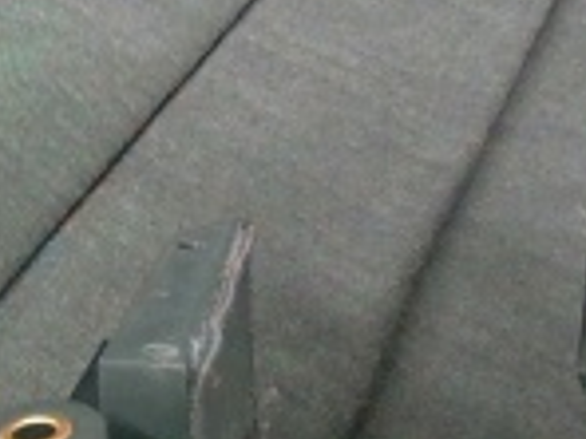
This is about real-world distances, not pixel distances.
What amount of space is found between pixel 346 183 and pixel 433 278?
21 millimetres

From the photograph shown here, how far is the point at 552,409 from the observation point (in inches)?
4.73

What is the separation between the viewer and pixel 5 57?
0.155 meters

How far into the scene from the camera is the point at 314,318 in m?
0.128

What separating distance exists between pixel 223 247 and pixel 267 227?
0.048m

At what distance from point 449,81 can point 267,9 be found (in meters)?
0.037

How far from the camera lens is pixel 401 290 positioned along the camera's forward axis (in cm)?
12.9

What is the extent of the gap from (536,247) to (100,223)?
69 millimetres

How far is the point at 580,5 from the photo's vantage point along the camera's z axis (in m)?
0.158

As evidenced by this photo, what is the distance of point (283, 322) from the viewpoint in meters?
0.127

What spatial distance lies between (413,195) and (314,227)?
0.055 ft

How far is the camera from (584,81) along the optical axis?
0.149 meters

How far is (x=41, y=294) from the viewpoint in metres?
0.132

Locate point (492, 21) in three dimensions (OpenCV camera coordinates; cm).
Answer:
(3.7, -3.6, 15.5)

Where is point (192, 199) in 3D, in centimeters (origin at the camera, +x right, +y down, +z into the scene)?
(-1.6, -0.3, 13.9)

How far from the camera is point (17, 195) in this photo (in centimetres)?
14.0

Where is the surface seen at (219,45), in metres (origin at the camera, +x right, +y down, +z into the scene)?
(-0.013, -0.031, 0.156)

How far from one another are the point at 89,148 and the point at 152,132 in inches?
0.42
